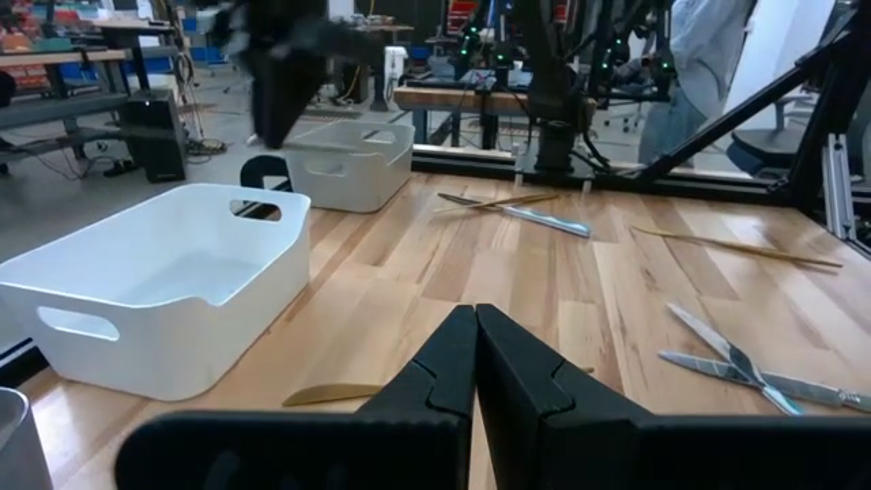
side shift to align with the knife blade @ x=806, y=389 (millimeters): right 256
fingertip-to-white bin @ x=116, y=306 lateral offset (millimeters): left 196
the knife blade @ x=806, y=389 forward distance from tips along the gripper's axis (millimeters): 166
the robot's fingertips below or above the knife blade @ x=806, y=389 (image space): above
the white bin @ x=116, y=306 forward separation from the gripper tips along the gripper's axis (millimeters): 128
